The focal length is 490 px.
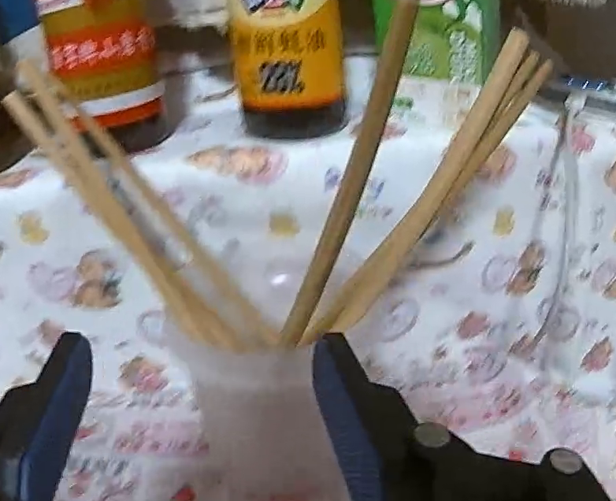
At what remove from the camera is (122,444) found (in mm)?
247

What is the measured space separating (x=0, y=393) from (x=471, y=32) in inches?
14.37

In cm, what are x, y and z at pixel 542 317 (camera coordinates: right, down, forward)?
(16.7, 4.8, 31.0)

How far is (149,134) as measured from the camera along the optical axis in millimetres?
249

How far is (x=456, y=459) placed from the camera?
0.077m

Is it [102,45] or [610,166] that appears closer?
[102,45]

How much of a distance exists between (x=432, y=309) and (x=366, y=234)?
76mm

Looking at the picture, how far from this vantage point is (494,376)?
287 mm

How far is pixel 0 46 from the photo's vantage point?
0.233 metres

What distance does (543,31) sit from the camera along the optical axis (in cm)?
33.7

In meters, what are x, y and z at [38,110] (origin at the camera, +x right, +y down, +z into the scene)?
(-0.123, -0.065, 0.190)

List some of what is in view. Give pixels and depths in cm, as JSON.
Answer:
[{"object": "translucent white cup", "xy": [252, 395], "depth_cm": 17.4}, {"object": "green drink carton", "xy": [436, 1], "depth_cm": 22.1}]

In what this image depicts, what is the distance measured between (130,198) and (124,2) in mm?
103

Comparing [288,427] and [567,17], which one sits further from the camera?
[567,17]

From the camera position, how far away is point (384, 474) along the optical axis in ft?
0.245

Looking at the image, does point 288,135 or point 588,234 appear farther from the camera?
point 588,234

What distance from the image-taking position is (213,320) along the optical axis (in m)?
0.194
